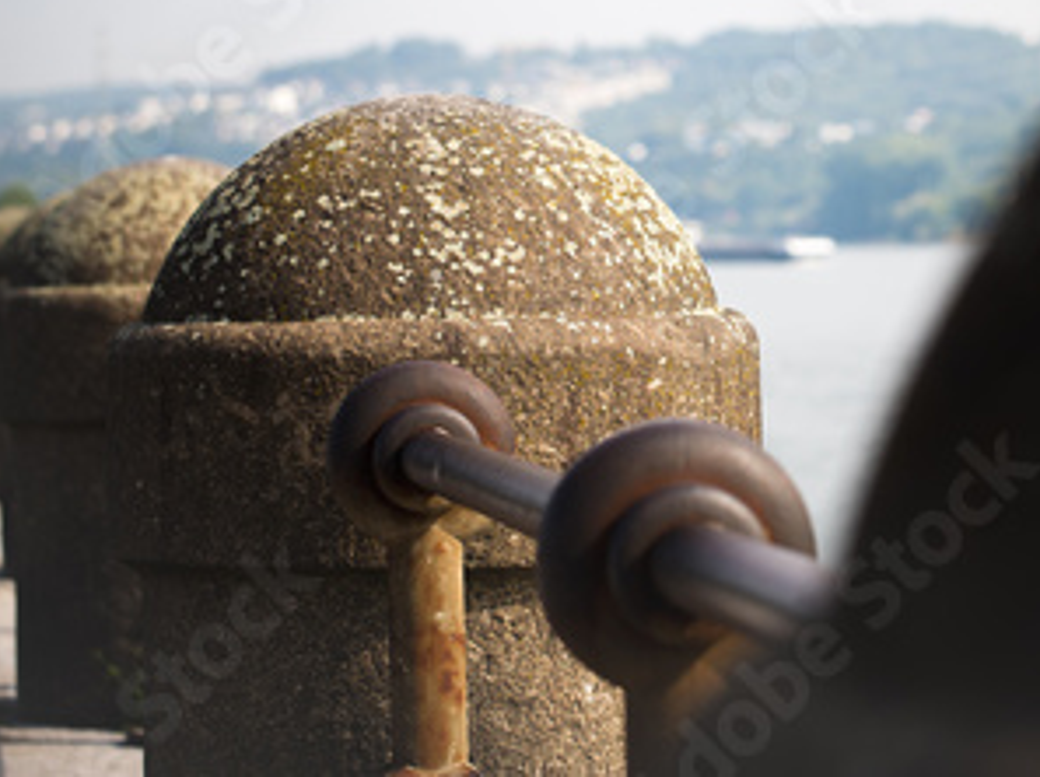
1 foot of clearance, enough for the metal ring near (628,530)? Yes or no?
yes
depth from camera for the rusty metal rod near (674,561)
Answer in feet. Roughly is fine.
7
